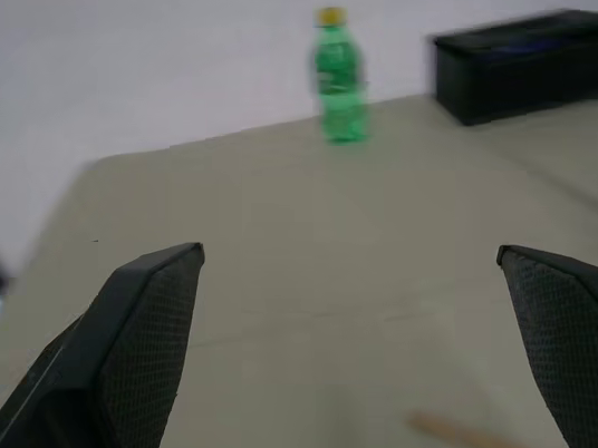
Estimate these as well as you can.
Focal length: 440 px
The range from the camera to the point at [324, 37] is 58.3 cm.
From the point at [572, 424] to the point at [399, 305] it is 26.8 cm.
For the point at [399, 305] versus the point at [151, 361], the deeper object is the point at [399, 305].
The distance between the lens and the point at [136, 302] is 7.0 cm.
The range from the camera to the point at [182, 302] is 8.8 cm.
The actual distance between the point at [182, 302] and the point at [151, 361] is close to 1.7 cm.
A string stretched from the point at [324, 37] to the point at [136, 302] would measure 57.8 cm.
